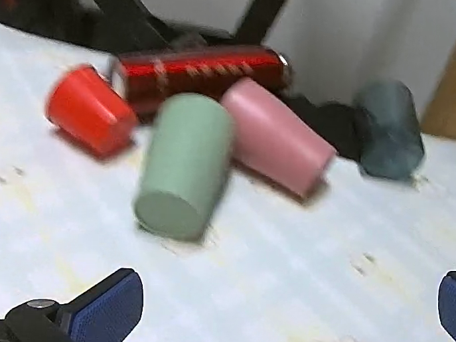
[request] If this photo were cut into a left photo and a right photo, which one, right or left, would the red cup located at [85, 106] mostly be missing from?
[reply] right
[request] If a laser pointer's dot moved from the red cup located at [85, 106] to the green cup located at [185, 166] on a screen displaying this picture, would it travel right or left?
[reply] right
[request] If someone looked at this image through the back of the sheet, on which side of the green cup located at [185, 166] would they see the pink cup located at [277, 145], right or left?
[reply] left
